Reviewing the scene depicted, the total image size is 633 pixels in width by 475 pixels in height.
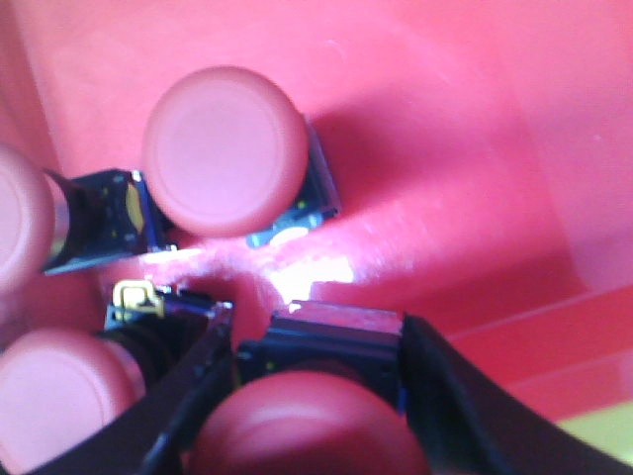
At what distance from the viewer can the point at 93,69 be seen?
0.197m

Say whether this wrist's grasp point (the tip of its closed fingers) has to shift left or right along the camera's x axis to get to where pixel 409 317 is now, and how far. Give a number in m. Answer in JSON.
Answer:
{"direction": "right", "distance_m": 0.020}

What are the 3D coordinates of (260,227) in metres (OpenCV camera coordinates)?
(-0.012, 0.000, 0.110)

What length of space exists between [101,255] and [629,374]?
0.519 ft

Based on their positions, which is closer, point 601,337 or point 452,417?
point 452,417

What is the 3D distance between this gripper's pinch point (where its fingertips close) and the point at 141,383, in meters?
0.045

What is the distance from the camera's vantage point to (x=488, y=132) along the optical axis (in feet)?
0.565

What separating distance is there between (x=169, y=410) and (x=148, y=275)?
12.2 centimetres

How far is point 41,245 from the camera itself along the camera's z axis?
0.390 feet

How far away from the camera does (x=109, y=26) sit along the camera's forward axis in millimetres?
197

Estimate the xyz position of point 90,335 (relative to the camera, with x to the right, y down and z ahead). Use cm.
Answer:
(-5.3, 2.6, 11.6)

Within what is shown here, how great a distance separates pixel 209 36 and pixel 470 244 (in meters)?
0.126

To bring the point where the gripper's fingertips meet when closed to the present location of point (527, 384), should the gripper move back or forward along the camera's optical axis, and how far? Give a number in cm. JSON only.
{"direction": "forward", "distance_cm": 2.4}

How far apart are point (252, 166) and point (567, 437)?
0.075m

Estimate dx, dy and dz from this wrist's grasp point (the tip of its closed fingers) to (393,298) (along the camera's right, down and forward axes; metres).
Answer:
(0.026, -0.006, 0.059)

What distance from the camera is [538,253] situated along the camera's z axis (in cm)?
16.8

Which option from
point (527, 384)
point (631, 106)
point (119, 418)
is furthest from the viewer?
point (631, 106)

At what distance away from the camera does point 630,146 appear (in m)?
0.165

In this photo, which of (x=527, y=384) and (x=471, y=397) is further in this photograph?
(x=527, y=384)

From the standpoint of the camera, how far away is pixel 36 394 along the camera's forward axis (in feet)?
0.365

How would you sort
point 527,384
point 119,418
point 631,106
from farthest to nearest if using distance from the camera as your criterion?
1. point 631,106
2. point 527,384
3. point 119,418

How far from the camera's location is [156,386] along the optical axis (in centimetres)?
8.5

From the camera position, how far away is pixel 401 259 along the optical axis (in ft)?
0.577

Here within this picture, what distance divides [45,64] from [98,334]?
131 mm

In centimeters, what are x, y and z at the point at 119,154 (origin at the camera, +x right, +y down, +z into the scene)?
(-7.7, -2.8, 19.5)
